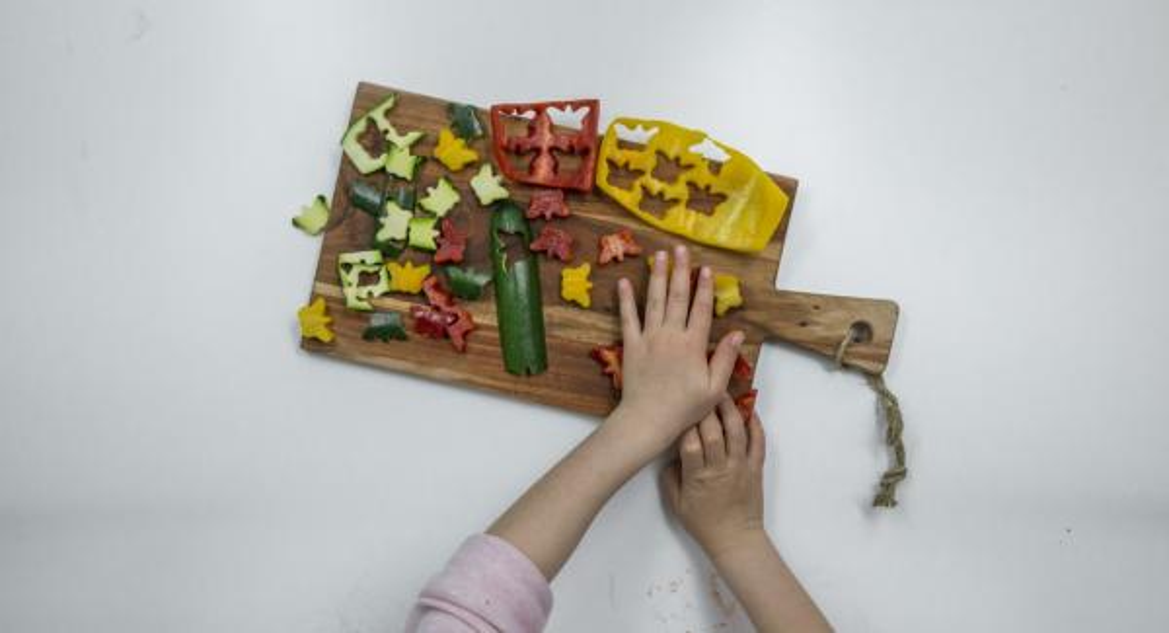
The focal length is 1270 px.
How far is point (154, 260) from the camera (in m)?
0.83
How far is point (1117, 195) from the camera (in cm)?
83.0
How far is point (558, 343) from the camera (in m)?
0.80
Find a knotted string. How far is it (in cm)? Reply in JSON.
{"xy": [889, 431], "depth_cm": 80.6}
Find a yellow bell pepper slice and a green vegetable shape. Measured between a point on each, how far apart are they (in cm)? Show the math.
Yellow bell pepper slice: pixel (694, 176), depth ≈ 80.0 cm
Green vegetable shape: pixel (517, 293), depth ≈ 79.4 cm
Offset across the image ≈ 13.3 cm
Depth offset = 80.0 − 79.4 = 0.6 cm
Straight-line distance = √(offset across the image² + depth offset²) = √(13.3² + 0.6²) = 13.3 cm
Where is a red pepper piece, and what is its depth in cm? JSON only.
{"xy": [546, 145], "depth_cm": 80.1}
